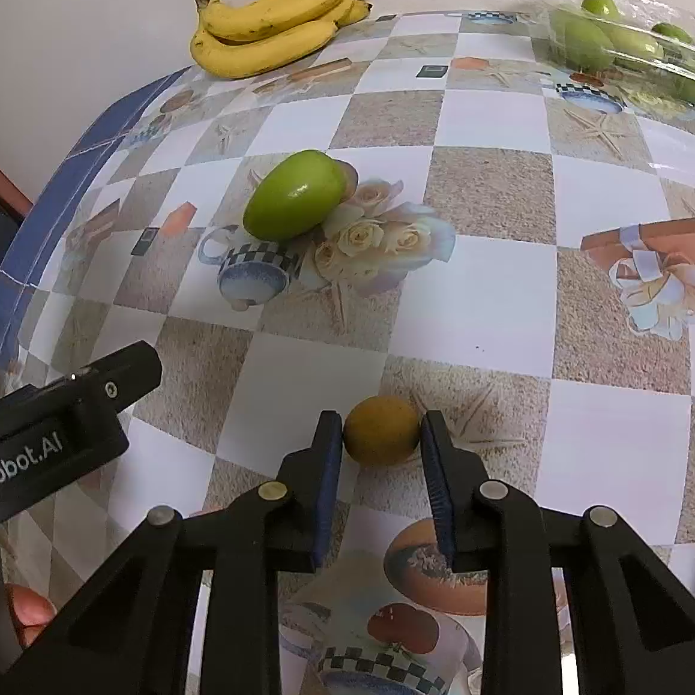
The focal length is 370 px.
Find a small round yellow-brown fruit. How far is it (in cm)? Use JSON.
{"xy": [382, 431], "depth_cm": 11.5}
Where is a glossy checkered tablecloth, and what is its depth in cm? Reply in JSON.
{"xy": [493, 299], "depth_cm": 14.7}
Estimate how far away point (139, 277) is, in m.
0.21
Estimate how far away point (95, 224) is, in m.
0.26
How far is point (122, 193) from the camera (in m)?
0.27
